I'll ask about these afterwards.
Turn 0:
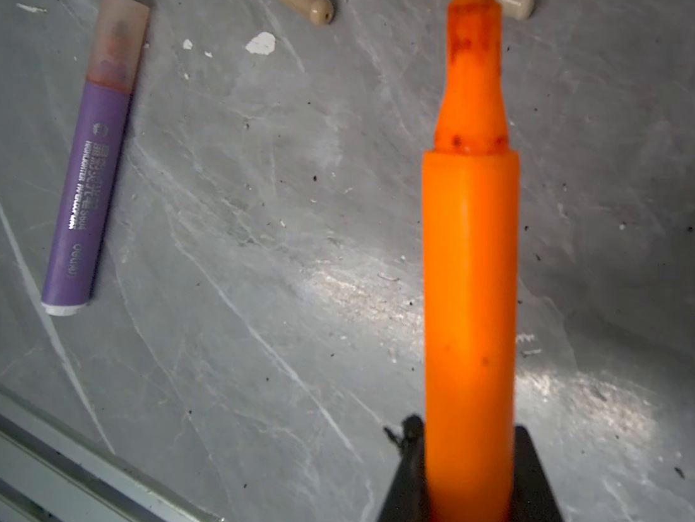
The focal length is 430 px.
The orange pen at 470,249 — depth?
about 6.3 centimeters
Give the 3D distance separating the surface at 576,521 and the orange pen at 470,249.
about 13.7 centimeters
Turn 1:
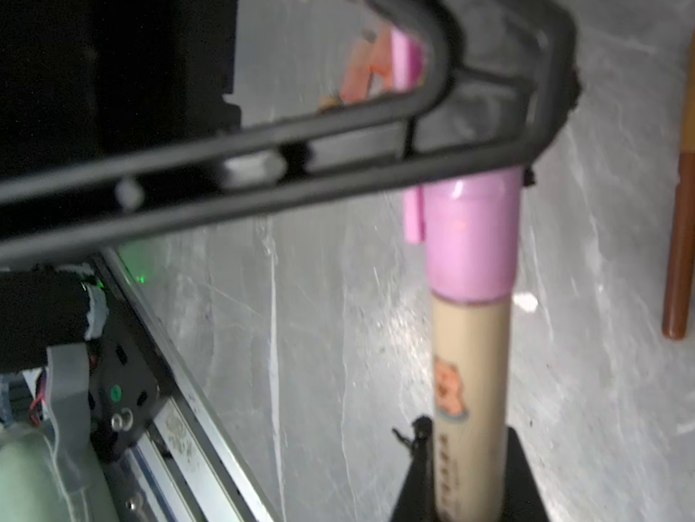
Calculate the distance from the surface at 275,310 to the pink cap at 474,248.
about 25.4 centimeters
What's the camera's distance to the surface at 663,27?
about 16.9 centimeters
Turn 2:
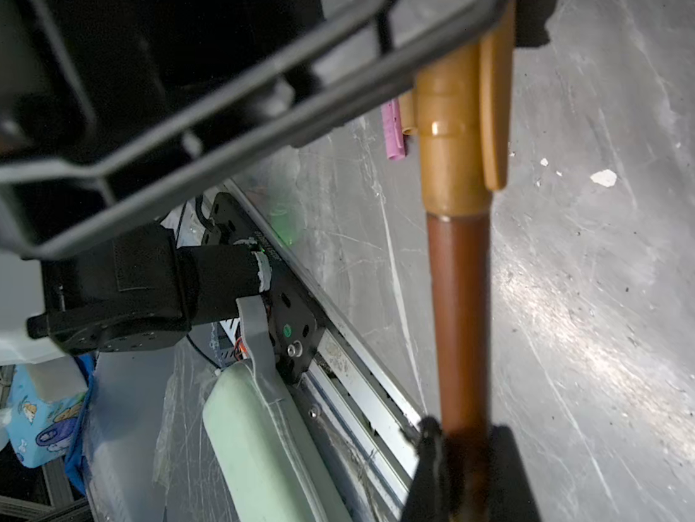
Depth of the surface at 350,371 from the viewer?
about 35.8 centimeters
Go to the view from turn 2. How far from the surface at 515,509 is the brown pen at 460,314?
about 3.0 centimeters
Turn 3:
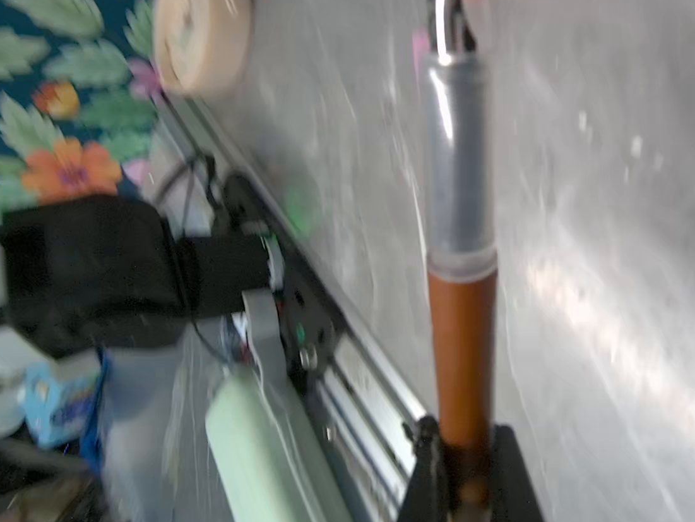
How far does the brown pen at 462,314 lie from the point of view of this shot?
about 6.9 centimeters
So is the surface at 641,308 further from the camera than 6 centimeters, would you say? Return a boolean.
true
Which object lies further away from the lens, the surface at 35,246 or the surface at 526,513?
the surface at 35,246
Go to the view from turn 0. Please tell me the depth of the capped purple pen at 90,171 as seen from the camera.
about 21.4 centimeters
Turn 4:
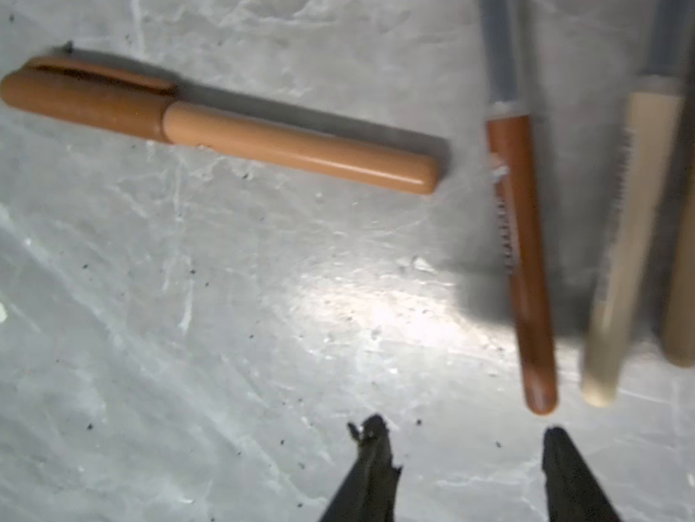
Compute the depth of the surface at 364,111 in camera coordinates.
about 12.0 centimeters
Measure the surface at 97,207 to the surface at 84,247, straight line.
about 1.6 centimeters
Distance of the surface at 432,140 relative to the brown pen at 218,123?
about 6.1 centimeters
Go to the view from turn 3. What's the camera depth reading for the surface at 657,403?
about 15.7 centimeters
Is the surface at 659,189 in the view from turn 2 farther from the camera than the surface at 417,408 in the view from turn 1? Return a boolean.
false
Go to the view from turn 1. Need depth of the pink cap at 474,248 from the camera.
about 5.4 centimeters
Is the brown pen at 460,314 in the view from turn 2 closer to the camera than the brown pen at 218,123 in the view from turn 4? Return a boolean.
true
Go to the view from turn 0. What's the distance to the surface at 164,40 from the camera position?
about 20.2 centimeters
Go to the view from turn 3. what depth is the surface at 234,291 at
about 34.6 centimeters
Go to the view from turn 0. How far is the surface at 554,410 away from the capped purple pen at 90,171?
about 21.1 centimeters
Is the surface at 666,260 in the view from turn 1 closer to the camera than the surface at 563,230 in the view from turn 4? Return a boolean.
false
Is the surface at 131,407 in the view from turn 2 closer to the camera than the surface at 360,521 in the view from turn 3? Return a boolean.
false
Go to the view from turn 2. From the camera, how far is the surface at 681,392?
about 17.7 centimeters
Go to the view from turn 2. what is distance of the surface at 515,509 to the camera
about 6.8 centimeters
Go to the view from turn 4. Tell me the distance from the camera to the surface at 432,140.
about 11.4 centimeters
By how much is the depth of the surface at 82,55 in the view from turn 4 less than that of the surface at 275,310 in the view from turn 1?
14.5 centimeters
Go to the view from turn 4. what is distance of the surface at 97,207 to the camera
about 17.3 centimeters
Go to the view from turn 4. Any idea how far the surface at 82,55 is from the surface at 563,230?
about 15.7 centimeters
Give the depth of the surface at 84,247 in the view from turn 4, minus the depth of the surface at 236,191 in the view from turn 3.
-23.4 centimeters
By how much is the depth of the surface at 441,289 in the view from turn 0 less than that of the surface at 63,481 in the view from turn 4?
16.1 centimeters
